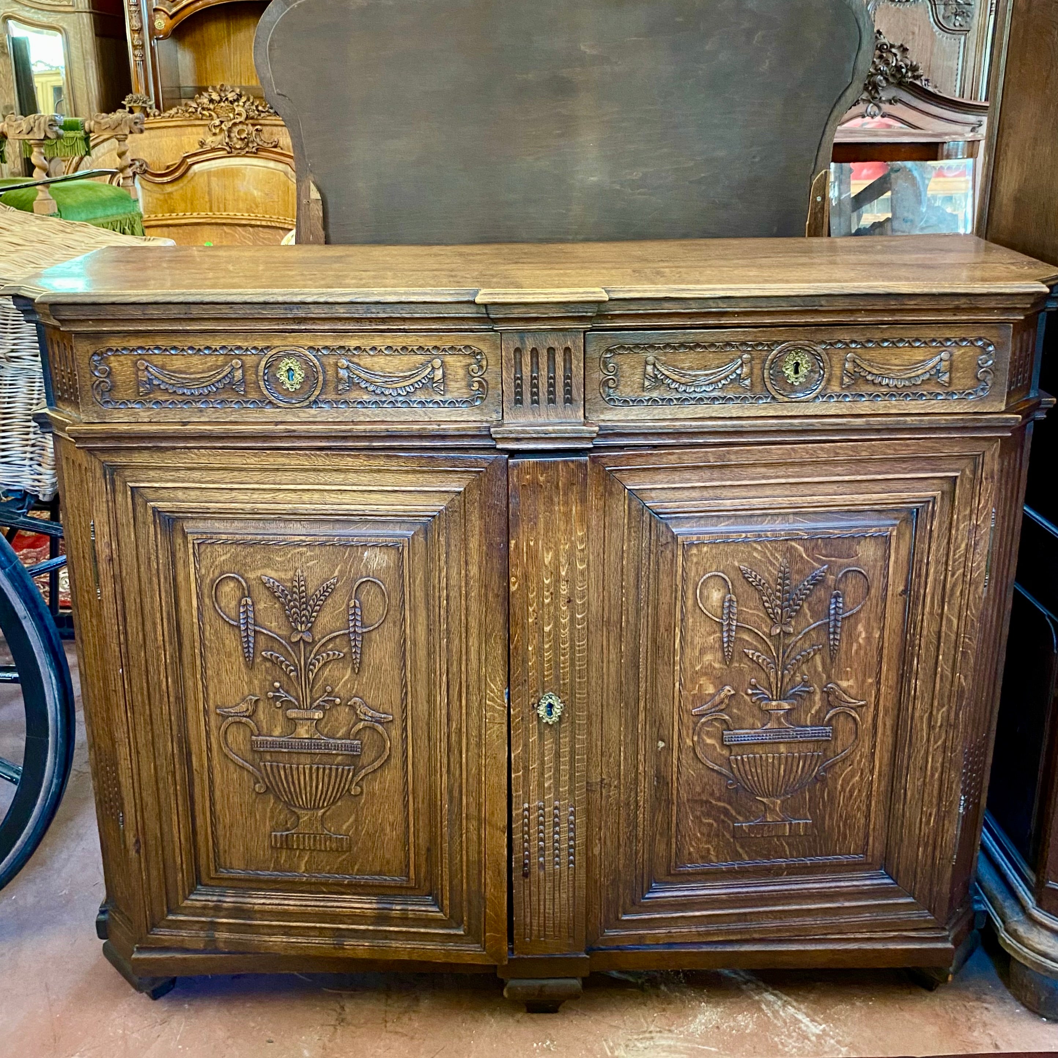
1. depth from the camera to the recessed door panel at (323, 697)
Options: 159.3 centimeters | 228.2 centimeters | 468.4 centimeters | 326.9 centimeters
228.2 centimeters
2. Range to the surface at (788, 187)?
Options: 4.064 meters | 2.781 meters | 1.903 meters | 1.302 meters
2.781 meters
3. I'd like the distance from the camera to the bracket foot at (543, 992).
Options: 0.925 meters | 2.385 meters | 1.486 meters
2.385 meters
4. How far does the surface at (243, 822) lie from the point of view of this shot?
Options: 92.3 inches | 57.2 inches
92.3 inches
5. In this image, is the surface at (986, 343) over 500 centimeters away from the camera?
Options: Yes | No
No
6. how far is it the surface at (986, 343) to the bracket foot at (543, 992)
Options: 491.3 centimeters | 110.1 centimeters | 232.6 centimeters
110.1 centimeters
